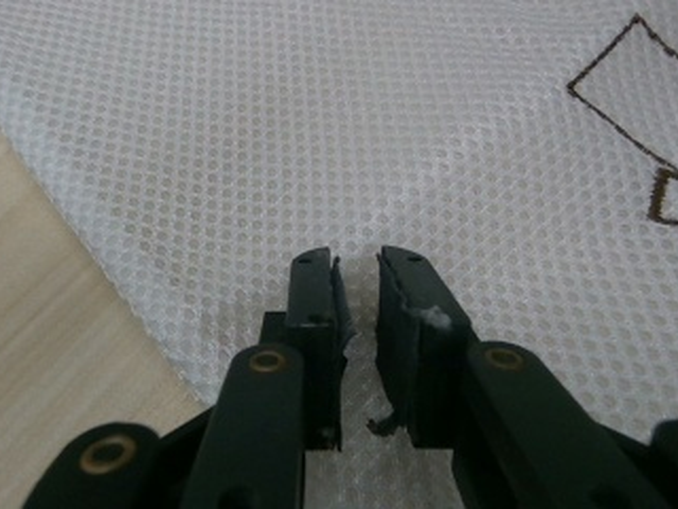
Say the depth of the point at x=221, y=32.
14.8 cm
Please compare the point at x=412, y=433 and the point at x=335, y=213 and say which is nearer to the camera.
the point at x=412, y=433
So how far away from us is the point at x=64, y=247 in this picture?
12.1 cm
